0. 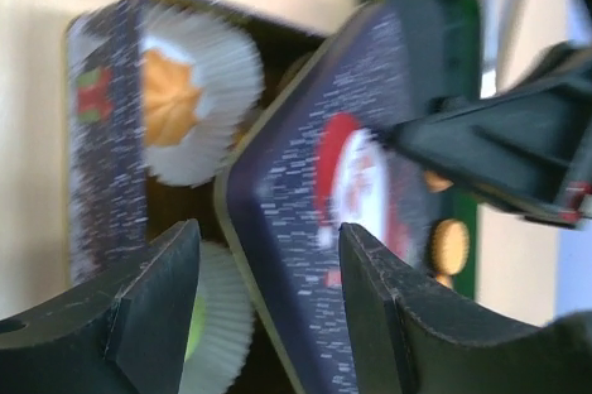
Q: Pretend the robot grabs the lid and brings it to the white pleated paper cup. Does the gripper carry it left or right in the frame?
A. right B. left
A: B. left
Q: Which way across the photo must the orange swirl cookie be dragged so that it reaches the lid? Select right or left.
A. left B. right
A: B. right
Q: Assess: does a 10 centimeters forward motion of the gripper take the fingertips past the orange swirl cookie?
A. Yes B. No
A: A. Yes
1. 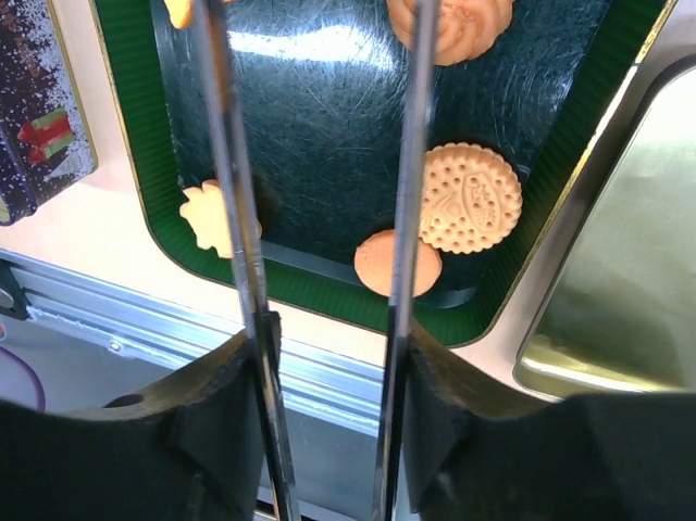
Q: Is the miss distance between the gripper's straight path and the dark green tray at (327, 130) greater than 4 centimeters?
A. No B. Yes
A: A. No
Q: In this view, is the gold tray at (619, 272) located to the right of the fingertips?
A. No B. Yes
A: B. Yes
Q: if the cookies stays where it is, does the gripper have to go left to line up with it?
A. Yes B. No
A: B. No
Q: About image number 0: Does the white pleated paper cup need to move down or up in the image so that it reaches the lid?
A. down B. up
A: B. up
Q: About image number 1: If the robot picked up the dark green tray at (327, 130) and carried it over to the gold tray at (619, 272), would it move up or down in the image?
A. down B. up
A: A. down
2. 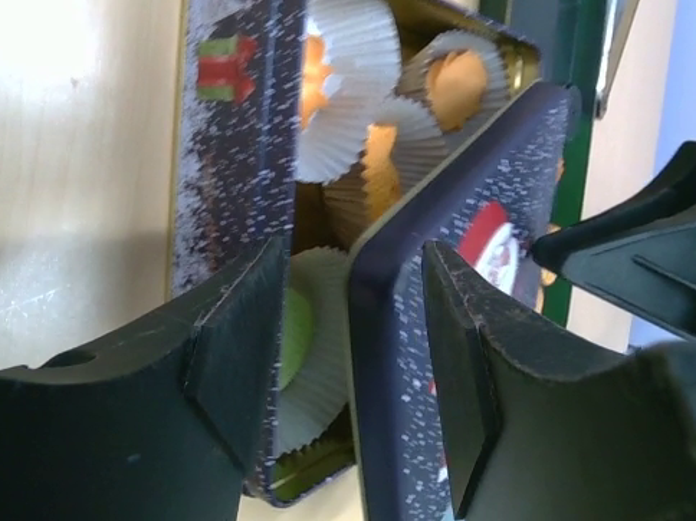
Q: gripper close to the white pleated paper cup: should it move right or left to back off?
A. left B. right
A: B. right
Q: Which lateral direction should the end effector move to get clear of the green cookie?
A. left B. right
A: B. right
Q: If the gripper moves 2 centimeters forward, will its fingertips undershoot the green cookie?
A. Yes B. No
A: B. No
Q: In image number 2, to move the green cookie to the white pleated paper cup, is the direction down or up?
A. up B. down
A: B. down
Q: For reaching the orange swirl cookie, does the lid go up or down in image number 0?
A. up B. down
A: A. up
